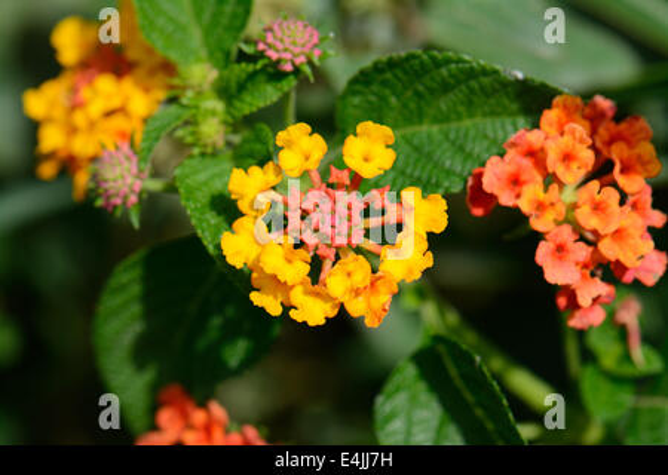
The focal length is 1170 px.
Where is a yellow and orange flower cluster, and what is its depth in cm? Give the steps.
Pixel: (328, 229)
Edge pixels: (227, 232), (441, 229)
Apparent size = sqrt((441 - 227)^2 + (232 - 229)^2) = 214 px
Physical size: about 2.9 cm
Depth = focal length * physical size / apparent size = 1170 * 2.9 / 214 = 15.9 cm
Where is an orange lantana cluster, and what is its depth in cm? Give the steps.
Pixel: (195, 423)
Edge pixels: (156, 416), (266, 443)
Apparent size = sqrt((266 - 156)^2 + (443 - 416)^2) = 113 px
Physical size: about 1.8 cm
Depth = focal length * physical size / apparent size = 1170 * 1.8 / 113 = 18.6 cm
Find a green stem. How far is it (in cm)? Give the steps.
Pixel: (487, 352)
Edge pixels: (425, 302), (544, 401)
Apparent size = sqrt((544 - 425)^2 + (401 - 302)^2) = 155 px
Physical size: about 2.6 cm
Depth = focal length * physical size / apparent size = 1170 * 2.6 / 155 = 19.6 cm
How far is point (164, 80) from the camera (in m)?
0.190
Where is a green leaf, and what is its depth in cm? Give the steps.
Pixel: (441, 115)
Edge pixels: (337, 115), (548, 106)
Apparent size = sqrt((548 - 337)^2 + (115 - 106)^2) = 211 px
Physical size: about 3.1 cm
Depth = focal length * physical size / apparent size = 1170 * 3.1 / 211 = 17.2 cm
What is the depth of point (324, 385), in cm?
26.3
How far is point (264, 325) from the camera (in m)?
0.188
